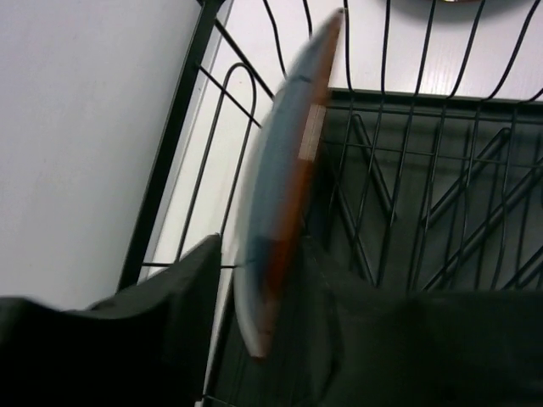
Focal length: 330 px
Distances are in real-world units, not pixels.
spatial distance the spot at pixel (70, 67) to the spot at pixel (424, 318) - 16.2 in
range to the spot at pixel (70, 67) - 13.4 in
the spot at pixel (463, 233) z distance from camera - 10.3 in
